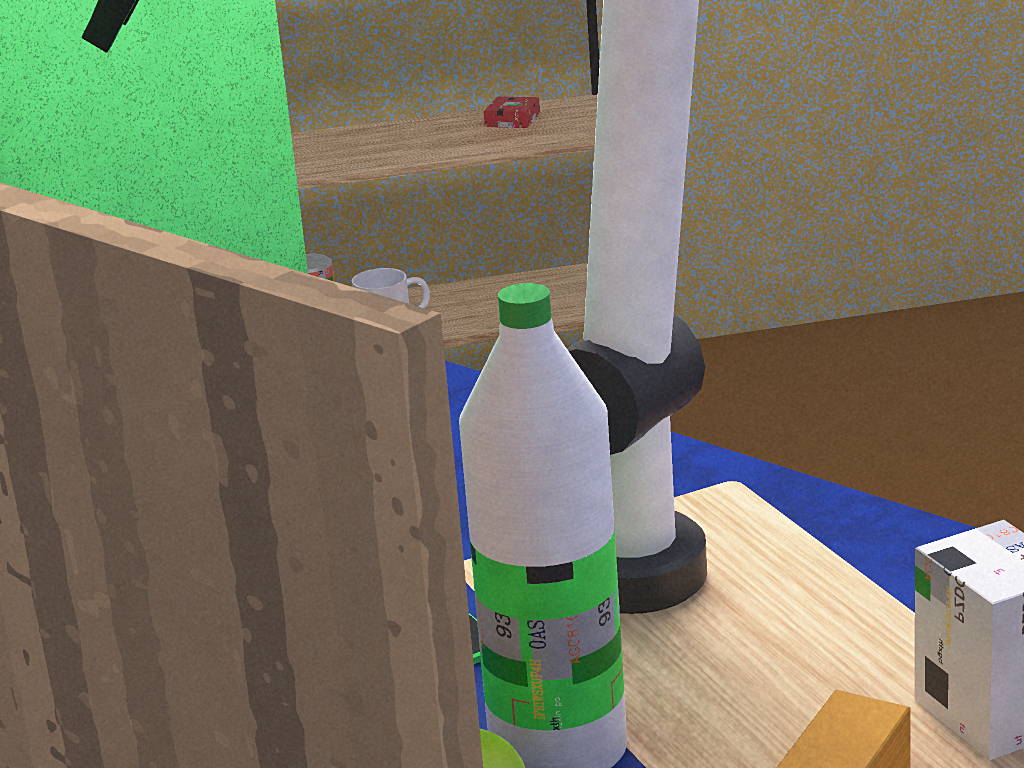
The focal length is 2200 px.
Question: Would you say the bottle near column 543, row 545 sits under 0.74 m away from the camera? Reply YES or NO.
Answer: NO

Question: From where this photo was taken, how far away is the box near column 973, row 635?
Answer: 1.33 m

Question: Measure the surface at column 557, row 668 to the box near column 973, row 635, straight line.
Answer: 0.25 m

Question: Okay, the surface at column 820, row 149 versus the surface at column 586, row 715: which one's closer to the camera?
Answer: The surface at column 586, row 715

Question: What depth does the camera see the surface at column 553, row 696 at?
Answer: 1.33 m

